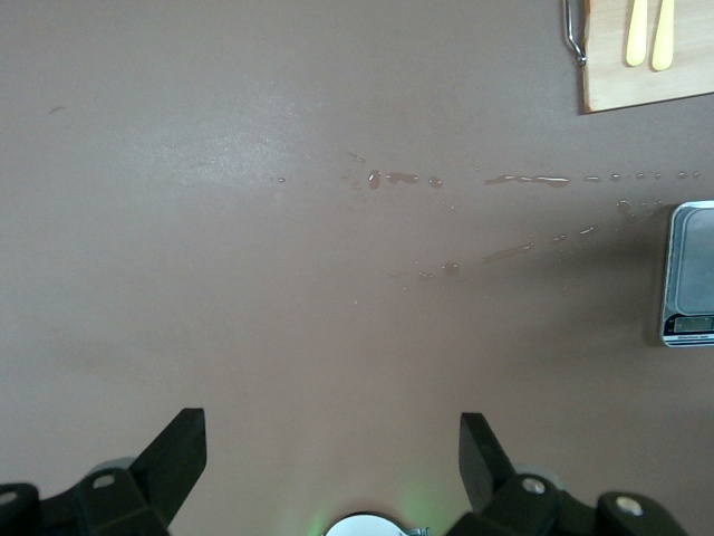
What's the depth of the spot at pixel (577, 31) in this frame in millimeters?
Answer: 530 millimeters.
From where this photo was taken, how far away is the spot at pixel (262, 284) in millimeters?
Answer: Roughly 624 millimeters.
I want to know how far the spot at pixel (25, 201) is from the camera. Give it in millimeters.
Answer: Estimated at 607 millimeters.
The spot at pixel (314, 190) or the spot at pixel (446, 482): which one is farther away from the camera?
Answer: The spot at pixel (446, 482) is more distant.
